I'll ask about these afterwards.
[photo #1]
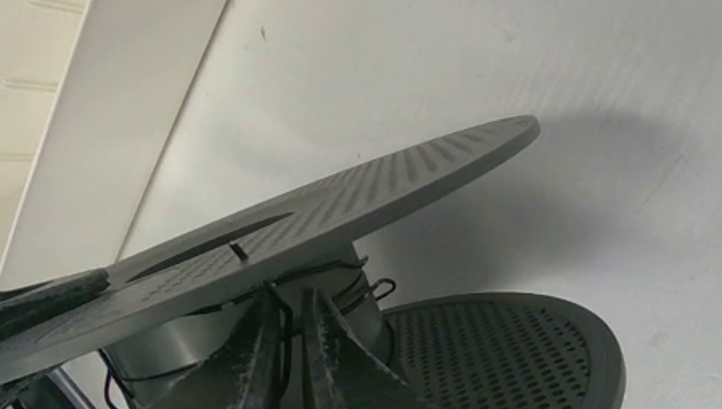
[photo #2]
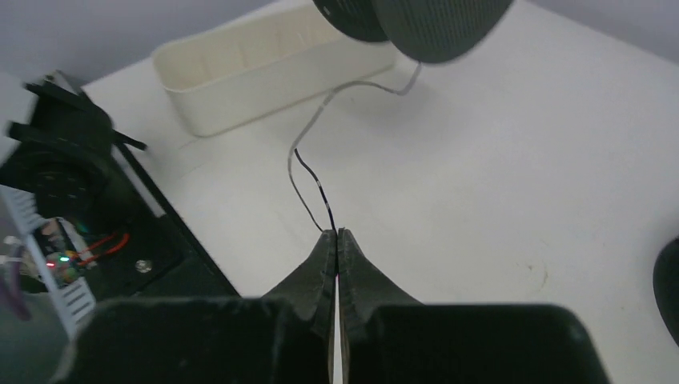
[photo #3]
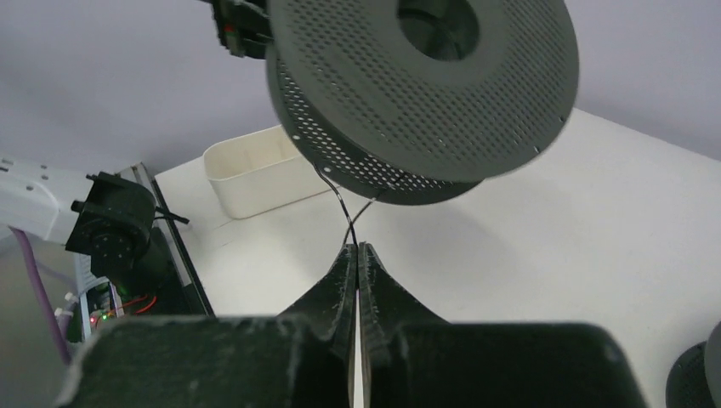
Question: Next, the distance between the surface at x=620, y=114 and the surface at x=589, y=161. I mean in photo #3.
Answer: ~15.4 cm.

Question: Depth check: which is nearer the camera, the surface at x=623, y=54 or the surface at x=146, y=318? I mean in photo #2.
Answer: The surface at x=146, y=318.

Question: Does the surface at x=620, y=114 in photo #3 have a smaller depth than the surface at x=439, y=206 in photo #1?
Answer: No.

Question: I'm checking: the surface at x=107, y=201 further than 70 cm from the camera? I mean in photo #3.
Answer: No.

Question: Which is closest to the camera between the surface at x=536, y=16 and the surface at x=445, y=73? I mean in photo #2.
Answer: The surface at x=445, y=73.

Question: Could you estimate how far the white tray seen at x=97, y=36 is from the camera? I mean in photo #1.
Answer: ~31.7 cm.

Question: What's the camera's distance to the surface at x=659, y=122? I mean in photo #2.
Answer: ~46.0 cm.

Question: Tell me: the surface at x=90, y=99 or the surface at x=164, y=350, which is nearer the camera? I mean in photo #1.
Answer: The surface at x=164, y=350.

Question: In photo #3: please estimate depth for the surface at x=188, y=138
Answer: ~72.1 cm.

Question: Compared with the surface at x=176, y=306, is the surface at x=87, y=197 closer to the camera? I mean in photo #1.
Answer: No.

